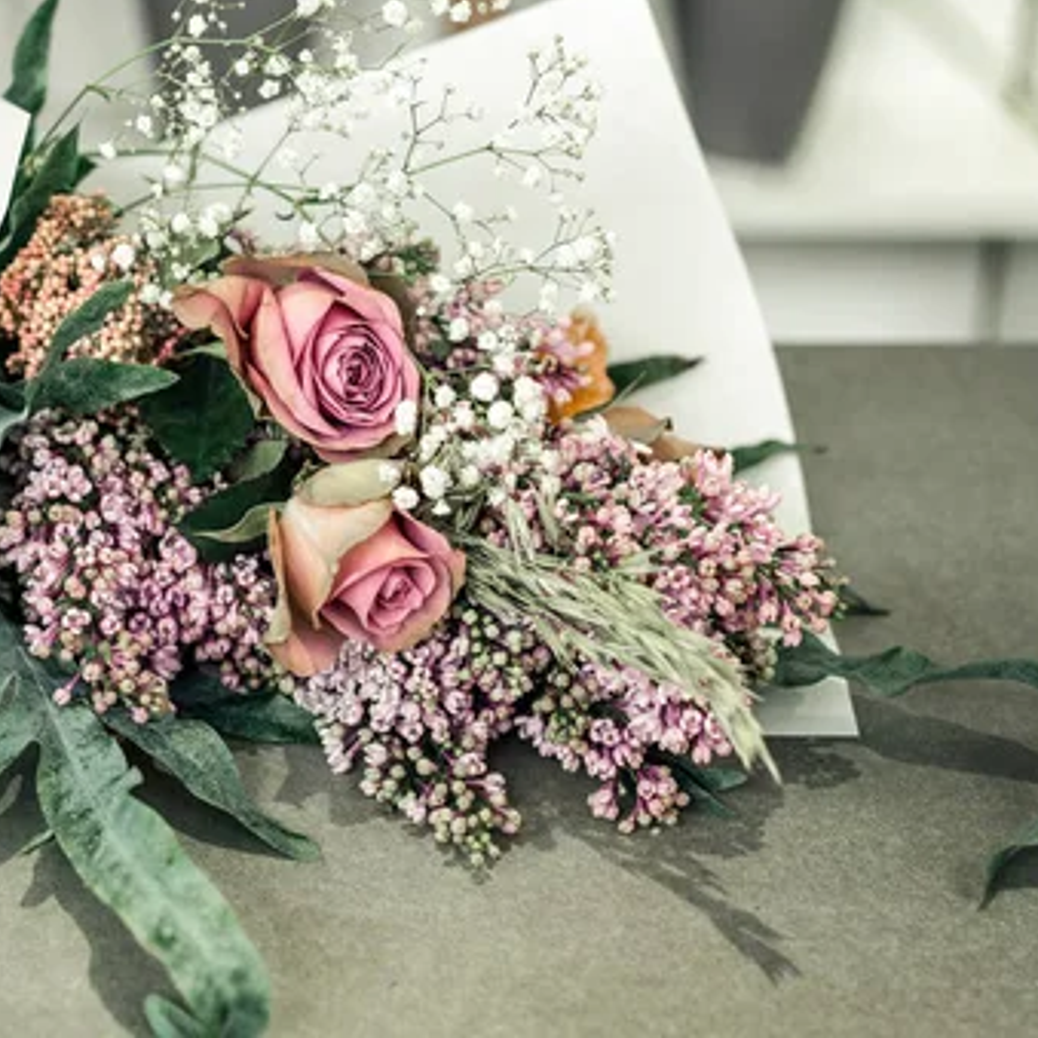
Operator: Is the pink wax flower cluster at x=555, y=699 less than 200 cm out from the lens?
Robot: yes
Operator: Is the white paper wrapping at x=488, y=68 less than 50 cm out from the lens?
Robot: no
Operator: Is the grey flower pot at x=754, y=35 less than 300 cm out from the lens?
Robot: yes
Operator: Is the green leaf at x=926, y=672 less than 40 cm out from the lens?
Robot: no
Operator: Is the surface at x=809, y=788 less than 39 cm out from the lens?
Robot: no
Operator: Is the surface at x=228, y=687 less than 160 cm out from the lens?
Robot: yes
